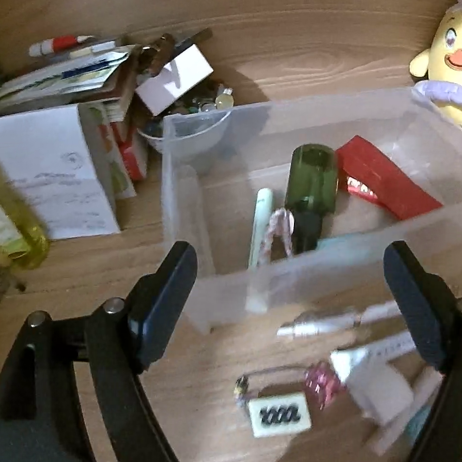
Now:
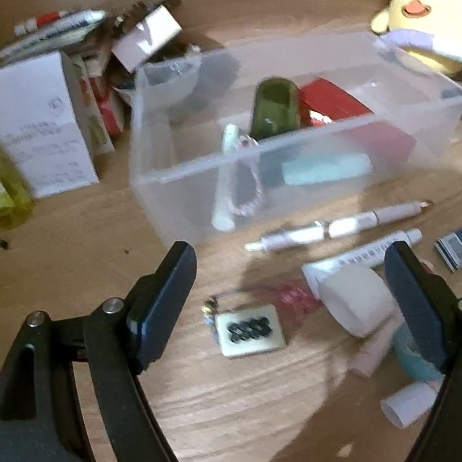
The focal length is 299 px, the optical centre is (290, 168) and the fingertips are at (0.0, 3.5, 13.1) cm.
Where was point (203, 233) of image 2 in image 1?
[235, 312]
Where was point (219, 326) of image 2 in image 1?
[251, 410]
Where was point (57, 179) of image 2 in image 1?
[75, 225]
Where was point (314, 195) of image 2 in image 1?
[347, 279]
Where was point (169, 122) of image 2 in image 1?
[197, 175]
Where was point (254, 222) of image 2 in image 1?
[285, 303]
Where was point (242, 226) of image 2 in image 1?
[273, 307]
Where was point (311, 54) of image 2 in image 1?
[351, 109]
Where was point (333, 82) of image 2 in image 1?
[372, 142]
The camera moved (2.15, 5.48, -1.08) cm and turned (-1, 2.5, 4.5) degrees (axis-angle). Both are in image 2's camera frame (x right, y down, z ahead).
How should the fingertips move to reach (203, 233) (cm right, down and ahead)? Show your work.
Match in image 1: (235, 312)
Lens distortion: too large to triangulate
Depth by eye ≈ 18.9 cm
Right of the camera ≈ -5.8 cm
Down from the camera ≈ 4.3 cm
Offset = (right, down, depth) - fingertips = (-5.8, 4.3, 18.9) - (0.0, 3.5, 13.1) = (-5.8, 0.8, 5.8) cm
Would closing now pinch that exact spot? no
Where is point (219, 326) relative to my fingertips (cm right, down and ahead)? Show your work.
Match in image 1: (251, 410)
Lens distortion: too large to triangulate
Depth by eye ≈ 14.2 cm
Right of the camera ≈ -3.8 cm
Down from the camera ≈ 8.5 cm
Offset = (right, down, depth) - fingertips = (-3.8, 8.5, 14.2) - (0.0, 3.5, 13.1) = (-3.8, 5.0, 1.1) cm
Would closing now pinch that exact spot? no
